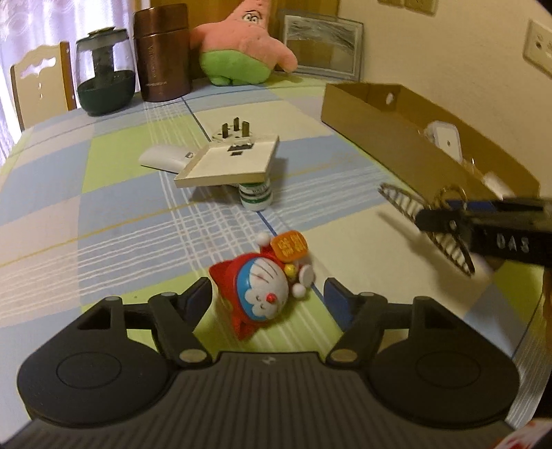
The distance from the camera to the surface at (229, 17) comes out to 17 inches.
Of the pair the surface at (165, 332) and the surface at (449, 82), the one farther out is the surface at (449, 82).
Along the camera's viewing axis, the surface at (214, 220) is 9 inches out.
Of the surface at (169, 81) and the surface at (373, 281), the camera is farther from the surface at (169, 81).
The real-world distance between the surface at (449, 82) and the surface at (229, 17) is approximately 19 inches.
